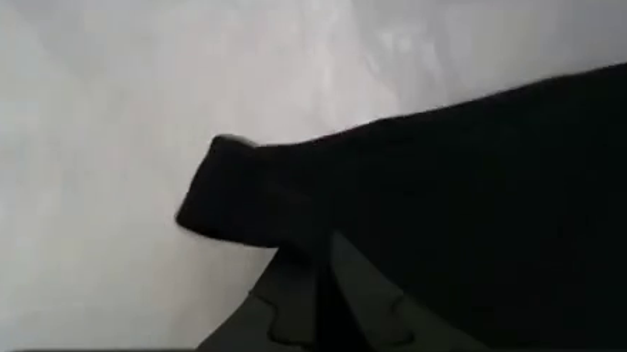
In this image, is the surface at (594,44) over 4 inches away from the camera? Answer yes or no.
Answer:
Yes
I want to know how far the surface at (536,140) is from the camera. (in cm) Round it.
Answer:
About 19 centimetres
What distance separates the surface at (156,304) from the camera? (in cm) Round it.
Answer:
About 16 centimetres
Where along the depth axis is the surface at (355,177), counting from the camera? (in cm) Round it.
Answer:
About 18 centimetres
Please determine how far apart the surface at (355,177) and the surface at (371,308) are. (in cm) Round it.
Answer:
About 11 centimetres
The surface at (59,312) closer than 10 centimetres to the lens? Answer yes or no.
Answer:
No
